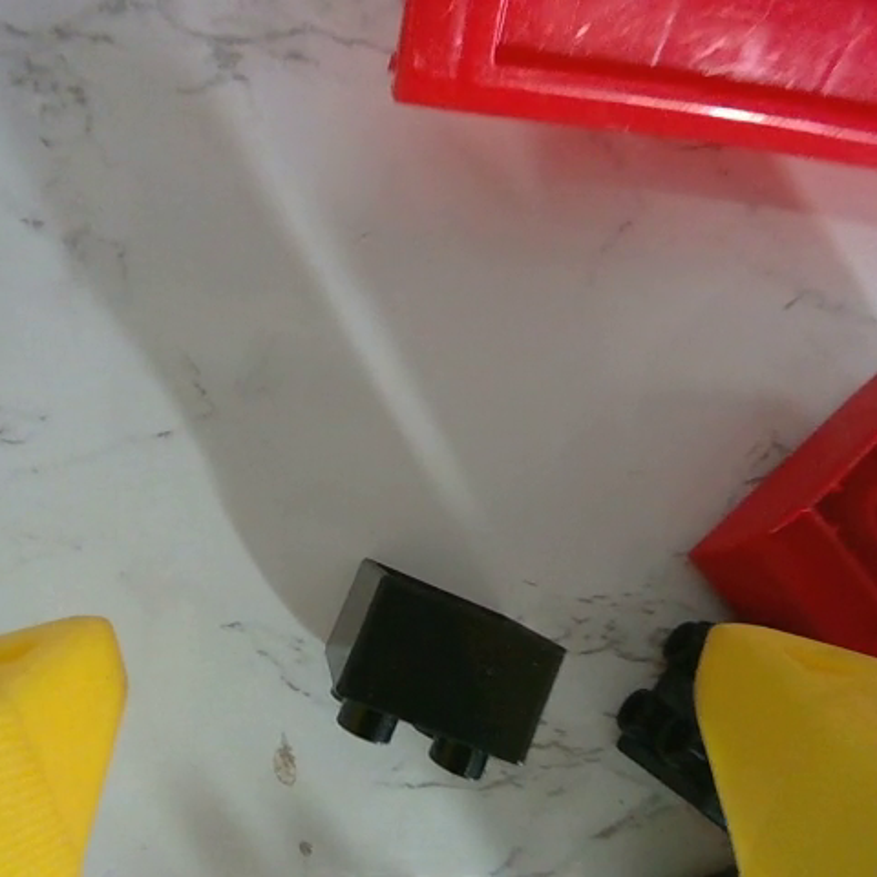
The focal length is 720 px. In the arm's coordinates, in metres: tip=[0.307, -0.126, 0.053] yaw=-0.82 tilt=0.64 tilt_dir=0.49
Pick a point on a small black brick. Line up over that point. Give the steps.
Small black brick: at (446, 658)
Going straight down, the gripper lands at: (394, 640)
Error right in the image: about 0.009 m
Error up in the image: about -0.003 m
Image right, in the arm's axes = (cos(yaw), sin(yaw)) = (cos(-0.82), sin(-0.82)) = (0.682, -0.731)
Image up, in the arm's axes = (-sin(yaw), cos(yaw)) = (0.731, 0.682)
Move = error right * image right + error up * image up = 0.009 * (0.682, -0.731) + (-0.003) * (0.731, 0.682) = (0.004, -0.009) m
New position = tip + move = (0.307, -0.126) + (0.004, -0.009) = (0.311, -0.135) m
Distance to move = sqrt(0.004^2 + (-0.009)^2) = 0.010 m
Lined up to begin with (within 0.02 m)? 0.010 < 0.02, so yes
